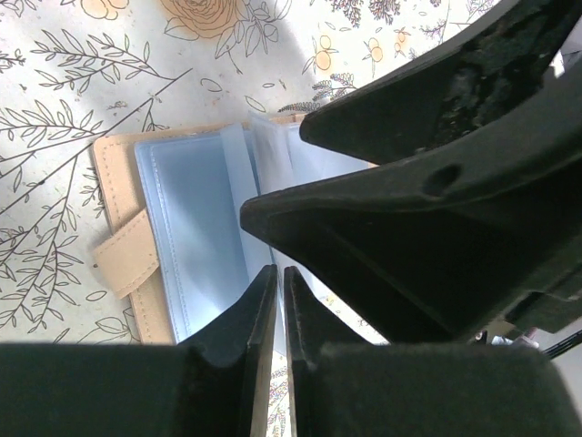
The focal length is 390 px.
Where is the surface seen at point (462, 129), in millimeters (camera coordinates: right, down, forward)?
(65, -33, 148)

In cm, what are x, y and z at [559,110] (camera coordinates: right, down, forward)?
(4.4, -1.7, 6.3)

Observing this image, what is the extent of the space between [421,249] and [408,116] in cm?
6.8

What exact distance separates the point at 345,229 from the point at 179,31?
124mm

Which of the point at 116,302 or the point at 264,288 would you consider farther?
the point at 116,302

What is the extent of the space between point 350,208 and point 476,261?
34 millimetres

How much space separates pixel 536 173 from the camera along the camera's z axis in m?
0.07

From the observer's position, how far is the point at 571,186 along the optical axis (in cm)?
7.0

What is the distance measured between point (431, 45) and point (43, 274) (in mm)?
284

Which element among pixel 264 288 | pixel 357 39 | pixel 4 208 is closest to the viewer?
pixel 264 288

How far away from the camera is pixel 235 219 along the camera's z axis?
18.5cm

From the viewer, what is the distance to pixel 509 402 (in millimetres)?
31

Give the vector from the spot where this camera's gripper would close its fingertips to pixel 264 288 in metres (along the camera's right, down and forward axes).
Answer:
(-0.004, 0.000, -0.033)

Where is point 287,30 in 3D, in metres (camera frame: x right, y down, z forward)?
(-0.002, -0.101, 0.210)

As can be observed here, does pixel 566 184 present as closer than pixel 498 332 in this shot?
Yes

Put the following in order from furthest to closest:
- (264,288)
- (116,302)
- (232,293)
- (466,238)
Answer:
(232,293)
(116,302)
(264,288)
(466,238)

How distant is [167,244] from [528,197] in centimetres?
13.1

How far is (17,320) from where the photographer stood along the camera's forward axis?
0.14 m

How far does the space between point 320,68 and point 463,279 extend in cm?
16.1

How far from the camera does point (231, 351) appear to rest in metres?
0.07

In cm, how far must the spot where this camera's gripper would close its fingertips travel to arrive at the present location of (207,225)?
4.6

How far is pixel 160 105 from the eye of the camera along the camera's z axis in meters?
0.17

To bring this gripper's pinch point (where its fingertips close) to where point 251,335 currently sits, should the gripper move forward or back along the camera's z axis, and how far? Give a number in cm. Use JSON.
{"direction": "back", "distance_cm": 6.5}

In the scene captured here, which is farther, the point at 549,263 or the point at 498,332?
the point at 498,332

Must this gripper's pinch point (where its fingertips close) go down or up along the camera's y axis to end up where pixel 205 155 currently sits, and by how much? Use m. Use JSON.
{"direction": "up", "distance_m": 0.048}

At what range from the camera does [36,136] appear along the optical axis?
0.468 ft

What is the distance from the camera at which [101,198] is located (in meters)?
0.16
